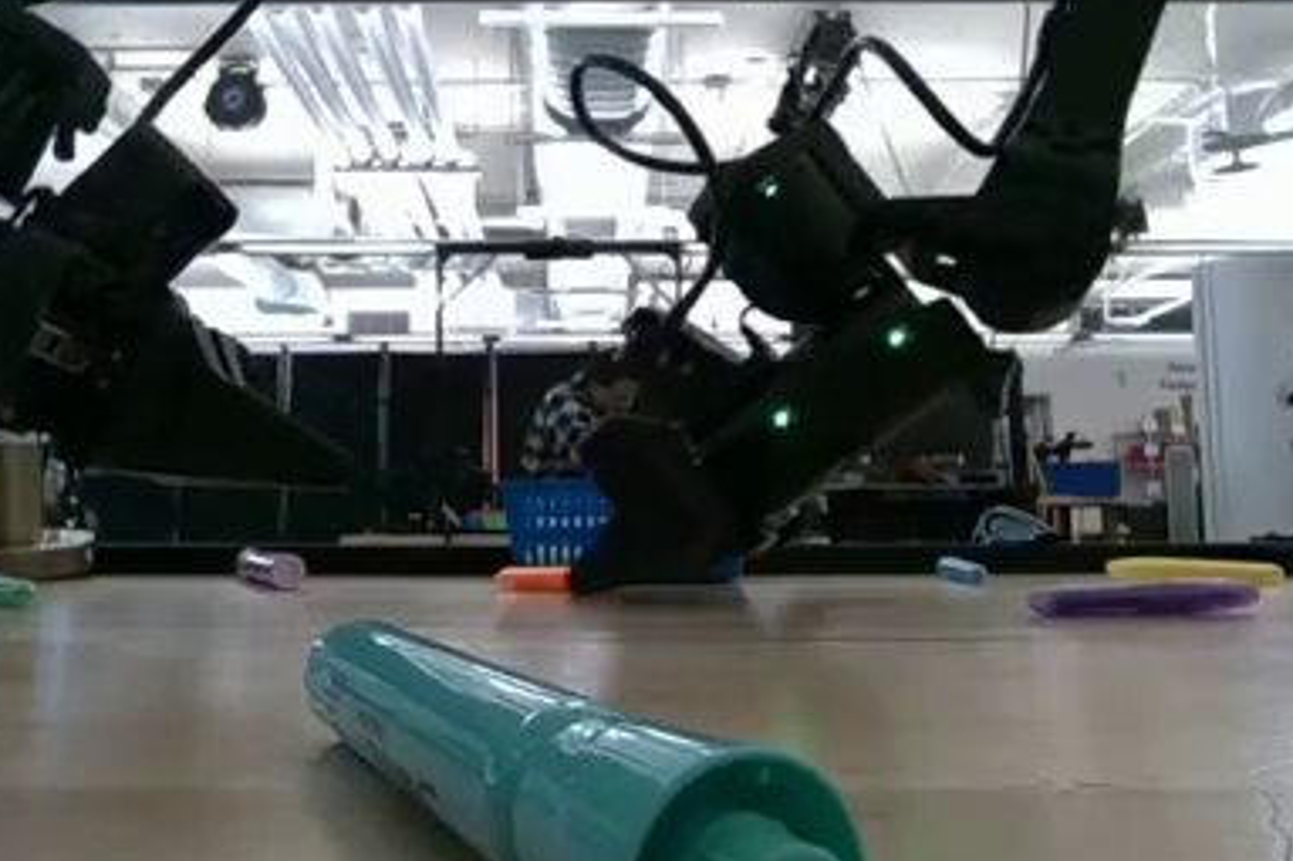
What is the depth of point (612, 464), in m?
0.43
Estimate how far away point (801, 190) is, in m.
0.47
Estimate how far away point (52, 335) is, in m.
0.32
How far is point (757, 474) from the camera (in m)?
0.47
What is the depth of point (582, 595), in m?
0.52
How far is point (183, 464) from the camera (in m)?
0.37
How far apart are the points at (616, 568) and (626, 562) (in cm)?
0.7
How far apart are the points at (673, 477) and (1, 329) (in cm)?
24.1
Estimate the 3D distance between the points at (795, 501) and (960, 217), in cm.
13.8
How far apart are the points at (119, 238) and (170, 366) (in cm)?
4.8
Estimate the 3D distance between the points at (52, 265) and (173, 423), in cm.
8.5
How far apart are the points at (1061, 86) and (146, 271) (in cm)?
36.7
